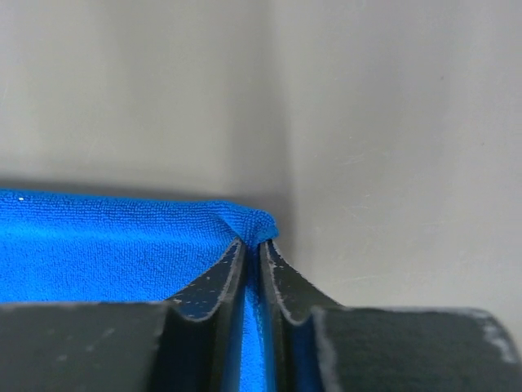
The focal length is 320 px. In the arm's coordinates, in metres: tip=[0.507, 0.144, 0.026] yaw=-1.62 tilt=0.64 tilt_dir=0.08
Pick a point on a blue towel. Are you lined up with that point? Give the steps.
Blue towel: at (71, 248)
Where the gripper would land if lowered vertically: (253, 241)
Gap right in the image ≈ -0.085 m
Gap up in the image ≈ -0.004 m
Image right, in the arm's axes = (cos(yaw), sin(yaw)) = (cos(-1.62), sin(-1.62)) = (-0.049, -0.999)
Image up, in the arm's axes = (-sin(yaw), cos(yaw)) = (0.999, -0.049)
Move = gap right × image right + gap up × image up = -0.085 × (-0.049, -0.999) + (-0.004) × (0.999, -0.049) = (0.000, 0.085) m
Target = tip + move = (0.507, 0.144) + (0.000, 0.085) = (0.507, 0.229) m
Length of the move = √(0.000² + 0.085²) = 0.085 m
Lined up (within 0.02 m)? 0.085 ≥ 0.02, so no
